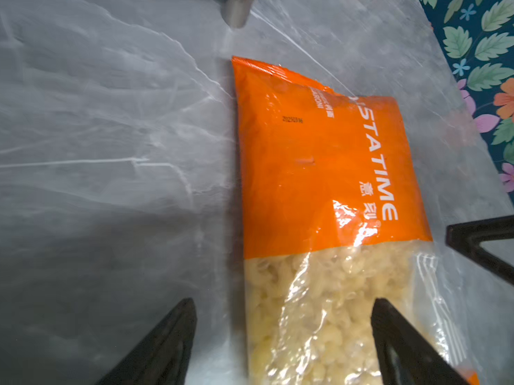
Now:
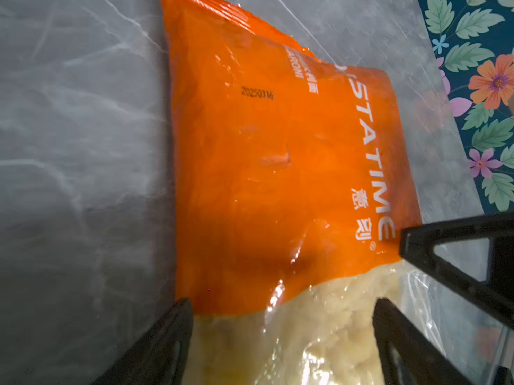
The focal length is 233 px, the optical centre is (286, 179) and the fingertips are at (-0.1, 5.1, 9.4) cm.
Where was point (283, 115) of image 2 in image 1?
[309, 132]
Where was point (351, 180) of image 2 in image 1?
[359, 176]
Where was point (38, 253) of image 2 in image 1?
[171, 214]
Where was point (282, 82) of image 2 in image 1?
[309, 111]
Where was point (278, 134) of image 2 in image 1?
[306, 145]
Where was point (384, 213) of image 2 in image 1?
[387, 201]
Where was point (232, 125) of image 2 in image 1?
[277, 140]
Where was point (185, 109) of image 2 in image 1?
[248, 132]
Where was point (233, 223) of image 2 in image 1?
[277, 199]
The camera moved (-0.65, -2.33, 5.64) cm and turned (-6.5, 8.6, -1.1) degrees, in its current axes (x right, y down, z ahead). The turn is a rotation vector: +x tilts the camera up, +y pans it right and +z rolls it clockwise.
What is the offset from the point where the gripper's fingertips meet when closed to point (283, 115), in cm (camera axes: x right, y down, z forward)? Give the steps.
Match in image 1: (309, 132)
Lens distortion: small, but non-square pixels can throw off triangulation
Depth ~ 12.3 cm
Right of the camera ~ -0.2 cm
Down from the camera ~ -3.2 cm
Offset = (right, down, depth) - fingertips = (-0.2, -3.2, 12.3) - (-0.1, 5.1, 9.4) = (-0.1, -8.3, 2.9) cm
Would the fingertips close on that exact spot? no
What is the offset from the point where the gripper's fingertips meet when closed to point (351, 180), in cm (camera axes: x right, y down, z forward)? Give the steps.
Match in image 1: (359, 176)
Lens distortion: small
Corrected for the turn = (359, 176) rotated by (6.5, -8.6, 1.1) degrees = (323, 151)
Shift in y = 151 - 180 = -29 px
Pixels from centre = 151 - 179 = -28 px
Depth = (focal length * move down - pixels from centre * move ahead) / shift = (233 * (-2.33) - (-28) * 5.64) / (-29) = (-542.89 - (-157.92)) / (-29) = -384.97 / (-29) = 13.3 cm
Right of the camera = (x - centre x) * depth / focal length = (351 - 286) * 13.3 / 233 = 3.7 cm
Down from the camera = (y - centre y) * depth / focal length = (180 - 179) * 13.3 / 233 = 0.1 cm
Offset = (right, down, depth) - fingertips = (3.7, 0.1, 13.3) - (-0.1, 5.1, 9.4) = (3.8, -5.0, 3.9) cm
Would the fingertips close on that exact spot? no
